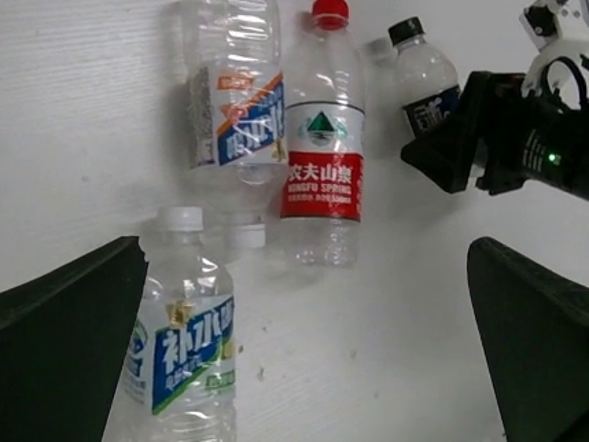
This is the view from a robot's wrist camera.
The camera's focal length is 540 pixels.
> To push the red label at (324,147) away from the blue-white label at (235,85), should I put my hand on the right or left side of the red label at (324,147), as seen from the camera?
Left.
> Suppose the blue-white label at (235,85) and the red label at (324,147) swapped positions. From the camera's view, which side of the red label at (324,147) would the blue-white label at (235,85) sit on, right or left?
Right.
